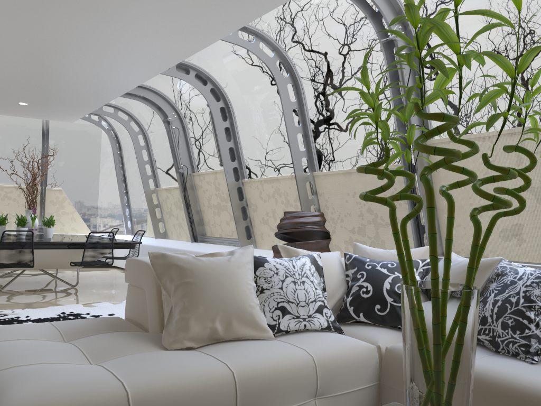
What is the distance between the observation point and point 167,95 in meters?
7.71

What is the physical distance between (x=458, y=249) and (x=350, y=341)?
233 centimetres

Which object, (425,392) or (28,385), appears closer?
(425,392)

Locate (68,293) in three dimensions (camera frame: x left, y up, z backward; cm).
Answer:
(291, -130, -677)

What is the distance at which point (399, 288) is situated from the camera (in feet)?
9.39

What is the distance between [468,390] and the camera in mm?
1177

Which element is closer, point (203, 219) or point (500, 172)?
point (500, 172)

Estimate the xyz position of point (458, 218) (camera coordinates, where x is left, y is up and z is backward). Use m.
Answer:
(-1.73, -0.14, -4.31)

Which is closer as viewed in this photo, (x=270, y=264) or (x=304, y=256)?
(x=270, y=264)

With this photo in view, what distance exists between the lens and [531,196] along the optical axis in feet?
12.3

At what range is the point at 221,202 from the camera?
7.54 metres

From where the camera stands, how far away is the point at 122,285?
306 inches

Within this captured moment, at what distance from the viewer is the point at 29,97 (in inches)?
282

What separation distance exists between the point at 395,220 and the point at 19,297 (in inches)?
248

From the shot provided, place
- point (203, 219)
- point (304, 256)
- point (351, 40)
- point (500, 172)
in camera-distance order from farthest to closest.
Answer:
1. point (203, 219)
2. point (351, 40)
3. point (304, 256)
4. point (500, 172)

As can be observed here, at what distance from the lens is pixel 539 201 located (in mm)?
3721

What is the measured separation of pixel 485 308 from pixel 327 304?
84 cm

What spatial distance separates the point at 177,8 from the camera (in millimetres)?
4004

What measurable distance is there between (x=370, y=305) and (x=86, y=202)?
358 inches

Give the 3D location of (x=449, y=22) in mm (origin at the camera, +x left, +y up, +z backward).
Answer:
(-1519, 1533, -3980)

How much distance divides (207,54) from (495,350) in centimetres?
492

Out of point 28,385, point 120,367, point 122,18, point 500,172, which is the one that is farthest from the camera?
point 122,18

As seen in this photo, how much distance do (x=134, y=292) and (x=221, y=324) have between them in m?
0.84
